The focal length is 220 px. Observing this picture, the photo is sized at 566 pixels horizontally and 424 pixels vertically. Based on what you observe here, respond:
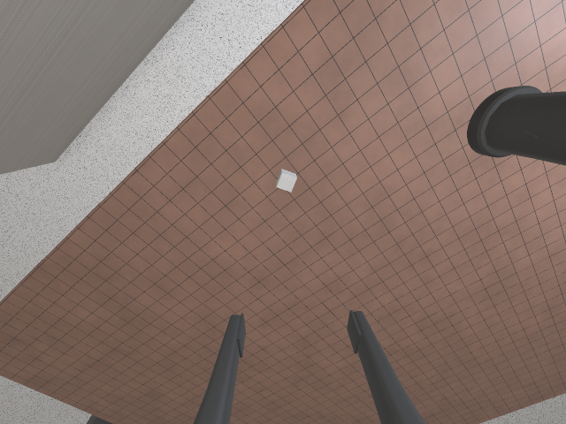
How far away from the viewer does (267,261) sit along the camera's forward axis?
0.400 metres

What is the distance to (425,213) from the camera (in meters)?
0.369

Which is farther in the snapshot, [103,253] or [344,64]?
[103,253]

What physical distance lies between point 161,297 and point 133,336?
5.41 inches

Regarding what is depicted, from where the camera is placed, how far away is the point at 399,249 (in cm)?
39.8

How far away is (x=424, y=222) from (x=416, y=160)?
0.112 metres

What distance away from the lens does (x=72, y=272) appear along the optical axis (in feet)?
1.297

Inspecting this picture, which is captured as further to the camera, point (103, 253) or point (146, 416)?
point (146, 416)

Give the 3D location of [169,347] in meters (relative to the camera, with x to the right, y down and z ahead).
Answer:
(-0.250, 0.298, 0.486)

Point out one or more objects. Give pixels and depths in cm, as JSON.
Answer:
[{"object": "cube", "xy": [286, 180], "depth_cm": 31.4}]

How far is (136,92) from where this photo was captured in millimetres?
841

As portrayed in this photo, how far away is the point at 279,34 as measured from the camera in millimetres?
263

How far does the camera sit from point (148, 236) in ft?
1.214

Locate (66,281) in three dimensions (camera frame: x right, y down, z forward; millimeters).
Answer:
(-394, 126, 403)

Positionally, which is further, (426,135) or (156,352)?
(156,352)

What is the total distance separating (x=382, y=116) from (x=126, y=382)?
779 mm

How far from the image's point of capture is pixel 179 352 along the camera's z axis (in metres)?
0.494

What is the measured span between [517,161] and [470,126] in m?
0.108
